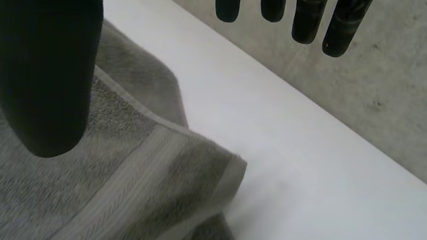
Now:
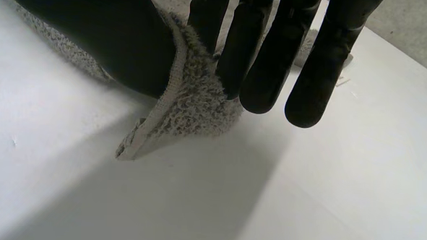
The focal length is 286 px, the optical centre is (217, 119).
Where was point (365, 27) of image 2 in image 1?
[414, 177]
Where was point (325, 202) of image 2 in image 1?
out of view
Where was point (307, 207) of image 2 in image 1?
out of view
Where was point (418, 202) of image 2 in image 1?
out of view
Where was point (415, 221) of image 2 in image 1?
out of view
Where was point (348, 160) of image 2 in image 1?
out of view
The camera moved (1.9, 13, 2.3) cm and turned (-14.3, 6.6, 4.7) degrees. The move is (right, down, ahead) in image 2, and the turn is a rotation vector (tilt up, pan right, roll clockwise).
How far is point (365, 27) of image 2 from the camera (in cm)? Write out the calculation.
Match in image 1: (414, 177)
Lens distortion: small
Corrected for the turn = (414, 177) rotated by (14.3, -6.6, -4.7) degrees = (368, 90)
Shift in y = 90 - 27 = 63 px
Pixels from centre = 90 - 119 = -29 px
Depth = (focal length × move down - pixels from centre × move ahead) / shift = (286 × 13 - (-29) × 2.3) / 63 = (3718 - (-66.7)) / 63 = 3784.7 / 63 = 60.1 cm
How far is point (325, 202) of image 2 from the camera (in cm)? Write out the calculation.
Match in image 1: out of view, so can't triangulate
Depth ≈ 18.9 cm
